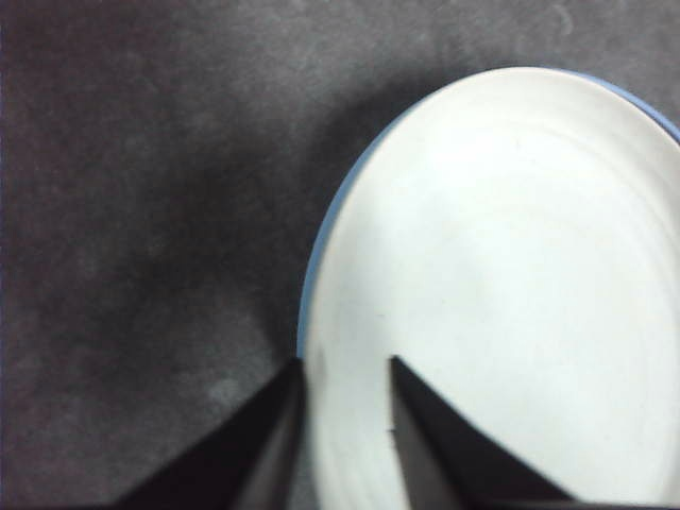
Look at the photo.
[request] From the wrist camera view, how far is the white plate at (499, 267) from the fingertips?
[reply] Approx. 88 millimeters.
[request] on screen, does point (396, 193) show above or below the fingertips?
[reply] Above.
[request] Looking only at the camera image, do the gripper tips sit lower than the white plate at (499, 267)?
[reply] Yes.
